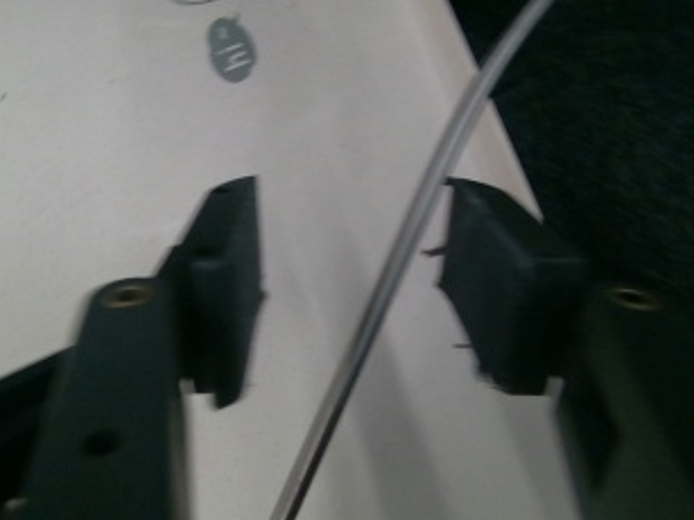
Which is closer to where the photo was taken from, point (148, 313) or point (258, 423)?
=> point (148, 313)
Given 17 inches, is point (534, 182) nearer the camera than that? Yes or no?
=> yes
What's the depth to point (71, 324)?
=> 6.4 inches
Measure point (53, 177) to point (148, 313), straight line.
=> 5.3 inches
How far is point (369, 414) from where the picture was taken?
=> 6.2 inches
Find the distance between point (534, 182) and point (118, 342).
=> 5.8 inches
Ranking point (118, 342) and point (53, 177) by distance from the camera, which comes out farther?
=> point (53, 177)
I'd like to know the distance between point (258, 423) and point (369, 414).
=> 1.4 inches
